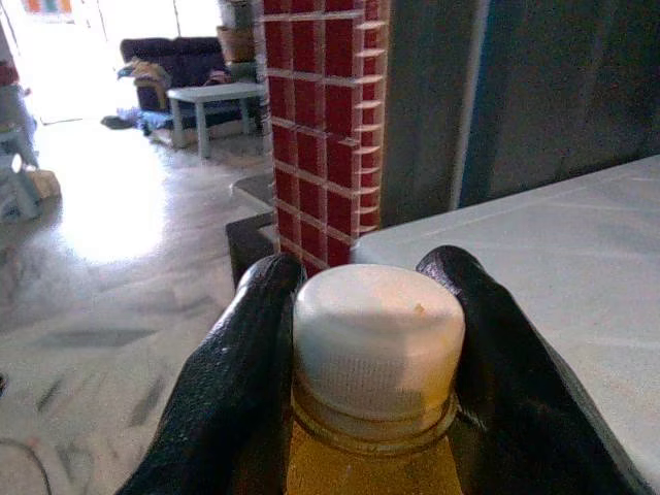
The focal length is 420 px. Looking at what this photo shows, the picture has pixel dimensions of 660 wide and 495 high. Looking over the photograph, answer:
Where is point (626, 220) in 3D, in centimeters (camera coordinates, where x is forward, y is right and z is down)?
(38.5, 27.7, -2.2)

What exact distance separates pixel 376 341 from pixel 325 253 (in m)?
0.465

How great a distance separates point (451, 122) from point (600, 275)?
238 mm

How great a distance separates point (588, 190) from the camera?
45.6cm

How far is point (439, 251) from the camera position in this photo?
3.53 inches

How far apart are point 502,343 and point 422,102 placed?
417 millimetres

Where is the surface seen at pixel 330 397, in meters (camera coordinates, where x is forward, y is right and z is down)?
(0.065, 0.000, 0.024)

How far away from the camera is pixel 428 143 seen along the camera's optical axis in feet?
1.524

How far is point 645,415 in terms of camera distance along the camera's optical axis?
207mm

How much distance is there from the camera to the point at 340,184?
1.513 ft

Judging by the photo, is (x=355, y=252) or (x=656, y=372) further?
(x=355, y=252)

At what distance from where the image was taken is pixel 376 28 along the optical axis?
15.08 inches

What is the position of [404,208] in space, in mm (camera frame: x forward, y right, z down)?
(479, 88, -40)

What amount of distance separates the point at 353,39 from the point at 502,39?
19.4 centimetres

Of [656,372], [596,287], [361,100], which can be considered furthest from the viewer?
[361,100]

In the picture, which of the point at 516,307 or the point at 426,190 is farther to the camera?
the point at 426,190

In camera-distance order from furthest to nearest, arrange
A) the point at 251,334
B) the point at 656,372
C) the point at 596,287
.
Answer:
1. the point at 596,287
2. the point at 656,372
3. the point at 251,334

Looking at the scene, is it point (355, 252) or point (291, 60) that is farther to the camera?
point (291, 60)

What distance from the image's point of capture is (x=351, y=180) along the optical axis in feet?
1.465

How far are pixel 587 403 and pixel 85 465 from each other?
116.9 centimetres

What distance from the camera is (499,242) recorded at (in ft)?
1.170

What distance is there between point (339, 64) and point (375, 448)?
1.307ft

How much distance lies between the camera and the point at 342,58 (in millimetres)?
402
